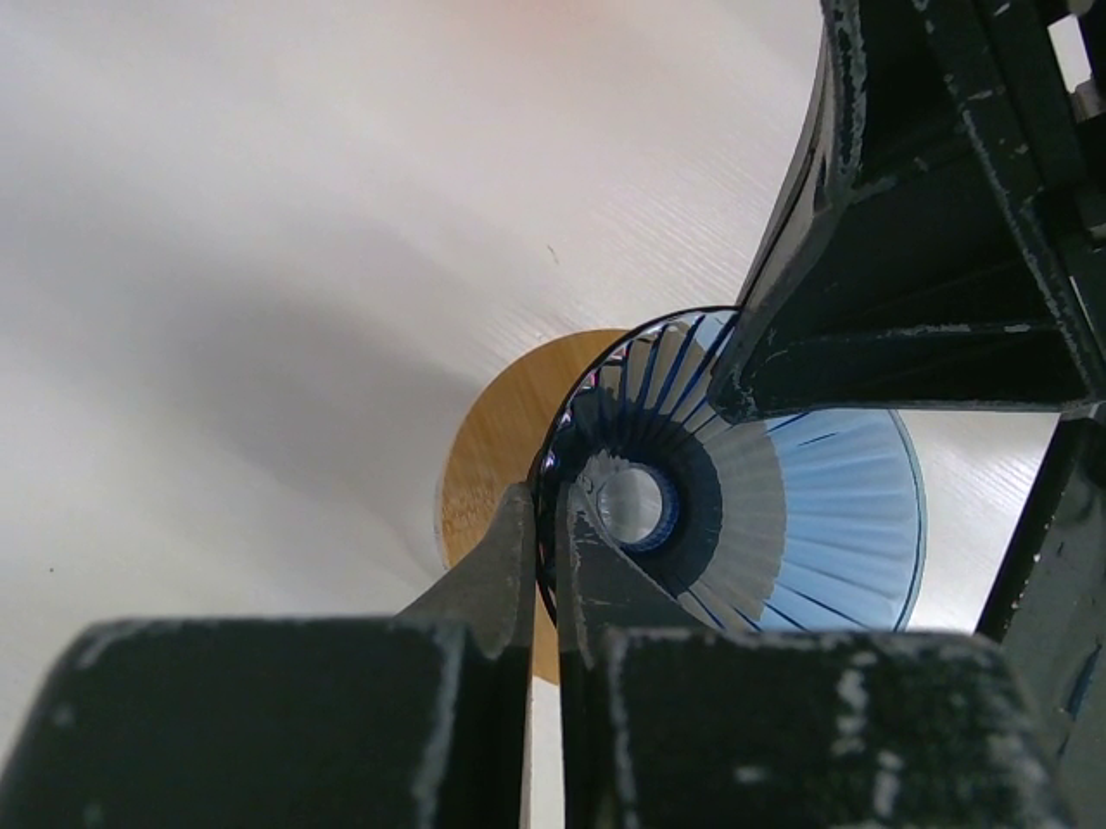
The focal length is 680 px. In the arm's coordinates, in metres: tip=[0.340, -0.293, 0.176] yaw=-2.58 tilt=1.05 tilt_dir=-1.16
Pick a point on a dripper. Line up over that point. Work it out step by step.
Dripper: at (778, 501)
Spot straight below the gripper: (466, 510)
Gap right in the image: about 0.076 m
Gap up in the image: about -0.001 m
Image right, in the arm's axes = (cos(yaw), sin(yaw)) = (cos(-2.58), sin(-2.58)) = (-0.846, -0.533)
Image up, in the arm's axes = (-sin(yaw), cos(yaw)) = (0.533, -0.846)
Move = gap right * image right + gap up * image up = 0.076 * (-0.846, -0.533) + (-0.001) * (0.533, -0.846) = (-0.065, -0.040) m
New position = tip + move = (0.340, -0.293) + (-0.065, -0.040) = (0.275, -0.333) m
Distance to move = sqrt((-0.065)^2 + (-0.040)^2) = 0.076 m
Lined up to begin with (within 0.02 m)? 0.076 >= 0.02, so no
